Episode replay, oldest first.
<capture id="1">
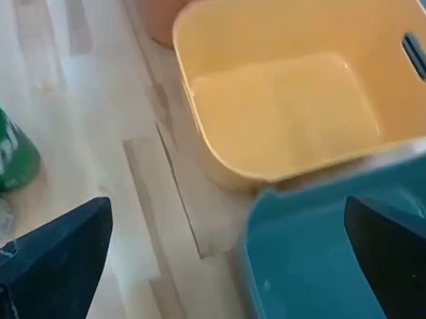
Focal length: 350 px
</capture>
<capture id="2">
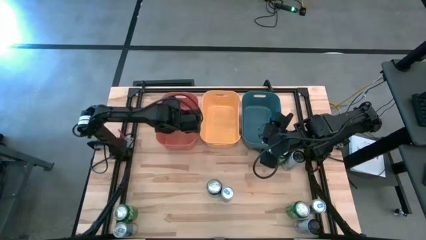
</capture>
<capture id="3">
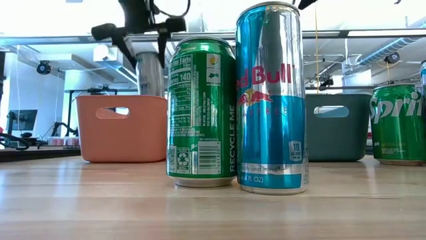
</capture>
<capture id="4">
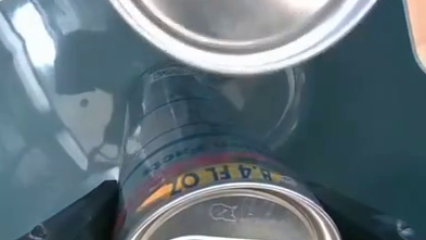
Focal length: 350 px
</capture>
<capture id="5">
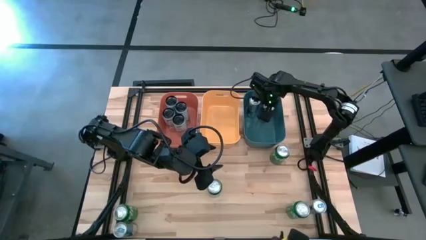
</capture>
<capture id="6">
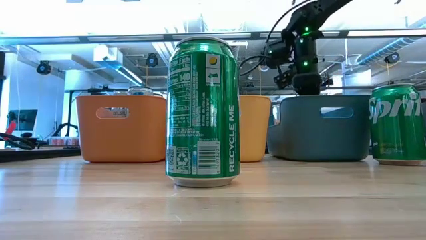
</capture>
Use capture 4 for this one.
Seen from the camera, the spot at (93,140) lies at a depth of 19.5 centimeters.
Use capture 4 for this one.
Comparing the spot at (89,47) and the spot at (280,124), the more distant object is the spot at (280,124).
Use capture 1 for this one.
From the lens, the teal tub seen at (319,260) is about 38.4 centimeters away.
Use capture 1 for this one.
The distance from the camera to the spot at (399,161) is 35.6 centimeters.
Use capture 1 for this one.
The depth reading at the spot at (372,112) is 45.5 centimeters.
